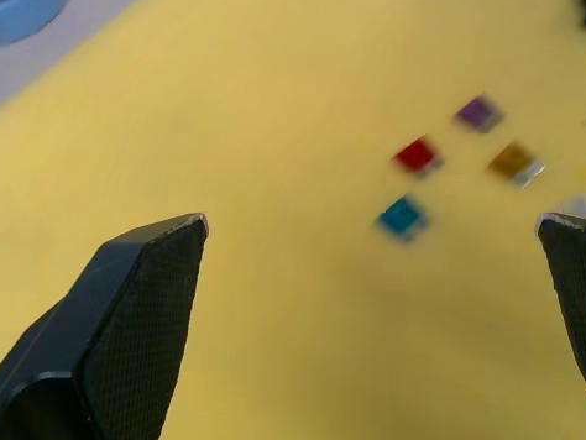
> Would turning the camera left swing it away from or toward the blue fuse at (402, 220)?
Away from.
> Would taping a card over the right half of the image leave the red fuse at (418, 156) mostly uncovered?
No.
